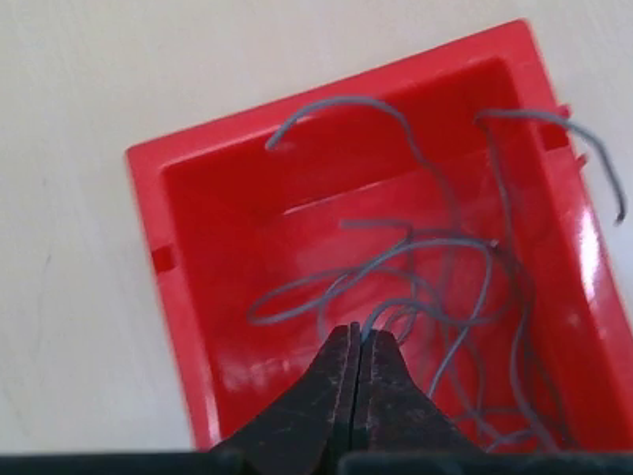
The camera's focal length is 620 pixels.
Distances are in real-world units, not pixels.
Operator: How far off is the spot at pixel (x=242, y=62) from the spot at pixel (x=417, y=253)?
Robot: Estimated: 4.3 inches.
Operator: Could you check which is nearer to the camera, the spot at pixel (x=463, y=357) or the spot at pixel (x=242, y=62)?
Robot: Looks like the spot at pixel (x=463, y=357).
Operator: Is it the spot at pixel (x=254, y=305) or the spot at pixel (x=299, y=56) that's closer to the camera?
Robot: The spot at pixel (x=254, y=305) is nearer the lens.
Operator: Give the depth of the spot at pixel (x=226, y=62) relative to the camera.
Robot: Roughly 10.6 inches.
Operator: What depth does the camera see the spot at pixel (x=417, y=253) at?
Robot: Around 9.3 inches.
Operator: From the camera, how far is the spot at pixel (x=460, y=33)?
Robot: 9.8 inches from the camera.
Operator: Roughly how far is the spot at pixel (x=463, y=357) from the spot at pixel (x=254, y=305) in the actual scene?
Robot: Close to 3.1 inches.
